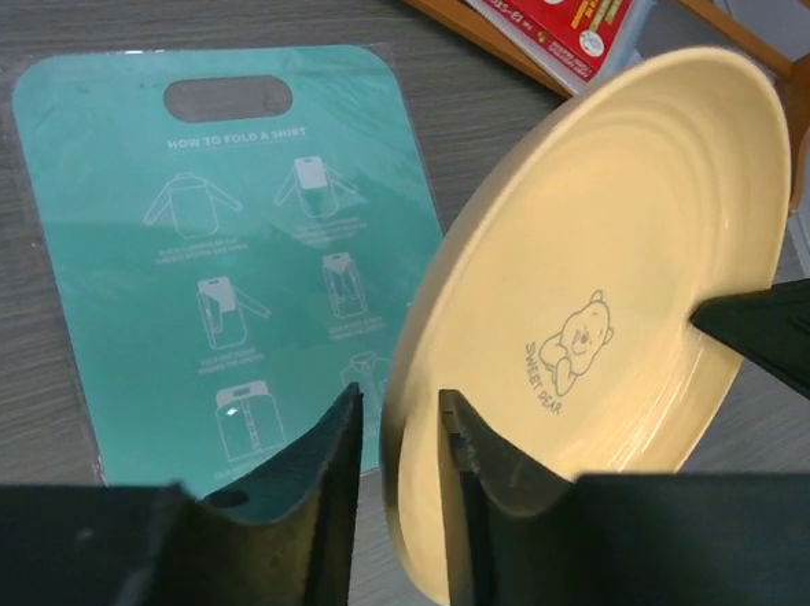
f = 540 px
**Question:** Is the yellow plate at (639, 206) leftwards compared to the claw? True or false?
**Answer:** False

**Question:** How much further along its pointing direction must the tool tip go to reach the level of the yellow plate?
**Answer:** The yellow plate is 77 mm ahead.

